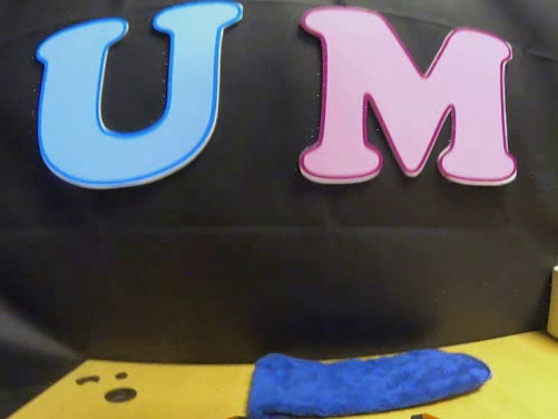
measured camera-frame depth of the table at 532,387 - 334 millimeters
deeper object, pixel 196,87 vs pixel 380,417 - pixel 196,87
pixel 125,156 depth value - 431 millimeters
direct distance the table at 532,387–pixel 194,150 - 590 millimeters
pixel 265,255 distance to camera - 481 millimeters
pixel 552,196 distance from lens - 463 millimeters
